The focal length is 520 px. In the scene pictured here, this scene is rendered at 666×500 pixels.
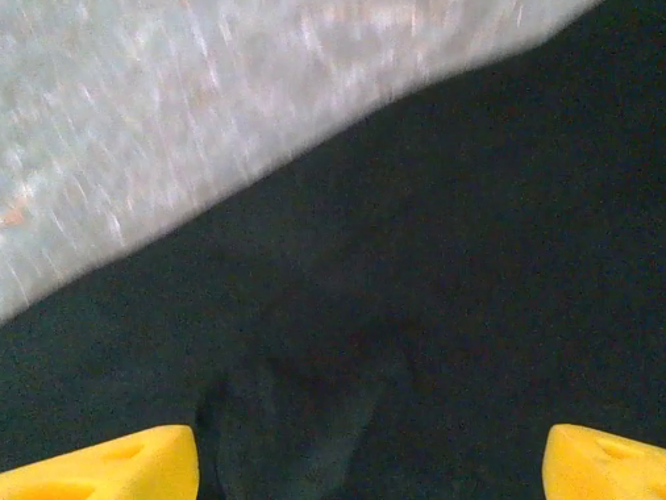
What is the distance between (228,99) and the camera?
214mm

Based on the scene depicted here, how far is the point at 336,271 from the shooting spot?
197 mm

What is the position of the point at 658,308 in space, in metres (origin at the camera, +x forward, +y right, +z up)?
(0.150, 0.100, -0.018)

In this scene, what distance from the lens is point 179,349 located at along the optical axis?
9.26 inches

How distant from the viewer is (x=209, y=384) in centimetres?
22.8

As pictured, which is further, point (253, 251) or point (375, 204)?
point (253, 251)

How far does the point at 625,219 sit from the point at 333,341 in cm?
11.1

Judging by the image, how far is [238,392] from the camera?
0.22 m

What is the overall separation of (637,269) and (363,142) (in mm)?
101

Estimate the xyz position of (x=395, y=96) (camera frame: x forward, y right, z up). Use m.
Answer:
(0.182, 0.022, 0.054)

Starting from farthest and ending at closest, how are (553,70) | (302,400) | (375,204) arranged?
(302,400)
(375,204)
(553,70)

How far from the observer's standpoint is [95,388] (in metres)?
0.26

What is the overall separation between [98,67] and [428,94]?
15.9cm

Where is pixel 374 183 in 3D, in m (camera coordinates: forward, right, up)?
(0.187, 0.015, 0.024)

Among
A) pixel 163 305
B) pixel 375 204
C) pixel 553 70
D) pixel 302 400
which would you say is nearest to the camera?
pixel 553 70

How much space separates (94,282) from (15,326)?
0.07 m

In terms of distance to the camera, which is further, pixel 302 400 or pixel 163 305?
pixel 163 305

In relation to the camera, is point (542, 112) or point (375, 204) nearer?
point (542, 112)

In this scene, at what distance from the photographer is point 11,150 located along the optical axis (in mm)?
276

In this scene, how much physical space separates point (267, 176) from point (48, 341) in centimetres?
15.6

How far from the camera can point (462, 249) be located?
6.86 inches

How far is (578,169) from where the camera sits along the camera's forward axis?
156mm

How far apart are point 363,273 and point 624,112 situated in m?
0.10
